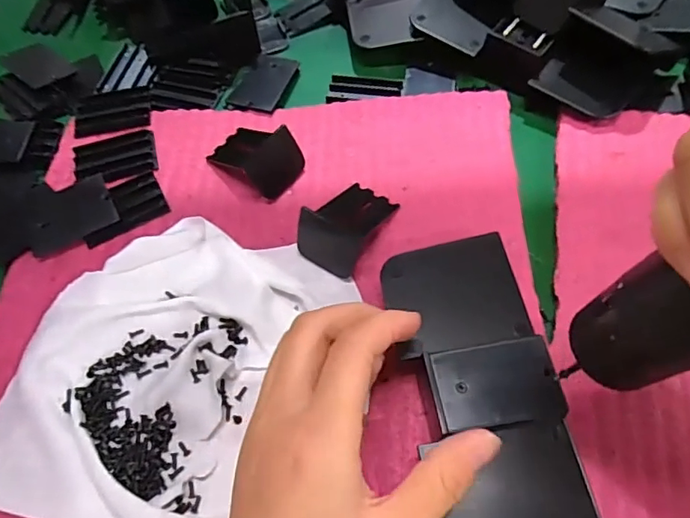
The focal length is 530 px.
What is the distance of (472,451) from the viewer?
20.8cm

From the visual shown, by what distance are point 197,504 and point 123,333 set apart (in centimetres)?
10.1

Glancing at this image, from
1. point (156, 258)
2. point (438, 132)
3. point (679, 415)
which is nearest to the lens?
point (679, 415)

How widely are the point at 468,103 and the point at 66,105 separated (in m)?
0.290

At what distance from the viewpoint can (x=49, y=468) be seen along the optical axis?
0.262 metres

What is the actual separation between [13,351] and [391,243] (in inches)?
8.92

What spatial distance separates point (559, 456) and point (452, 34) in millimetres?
279

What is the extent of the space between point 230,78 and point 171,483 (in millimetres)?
281

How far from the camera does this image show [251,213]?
332mm

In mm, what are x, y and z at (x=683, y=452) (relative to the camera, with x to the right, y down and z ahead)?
(161, 92, 253)

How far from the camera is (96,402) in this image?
276mm

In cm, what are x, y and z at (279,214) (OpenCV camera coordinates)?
(-4.1, -2.8, 33.3)

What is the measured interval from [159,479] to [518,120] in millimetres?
311

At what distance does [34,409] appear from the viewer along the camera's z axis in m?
0.276

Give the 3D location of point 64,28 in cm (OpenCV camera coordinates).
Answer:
(-23.3, -19.1, 44.1)

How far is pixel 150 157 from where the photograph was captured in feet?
1.174

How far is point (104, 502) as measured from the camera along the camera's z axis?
0.253 metres

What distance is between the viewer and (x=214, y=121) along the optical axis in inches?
14.69

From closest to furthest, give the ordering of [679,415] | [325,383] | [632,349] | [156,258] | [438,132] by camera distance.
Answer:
[632,349], [325,383], [679,415], [156,258], [438,132]

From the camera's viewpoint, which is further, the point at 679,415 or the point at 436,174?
the point at 436,174

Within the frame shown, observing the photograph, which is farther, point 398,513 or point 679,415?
point 679,415

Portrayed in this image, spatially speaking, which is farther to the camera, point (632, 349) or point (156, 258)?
point (156, 258)

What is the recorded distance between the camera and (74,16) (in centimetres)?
44.7
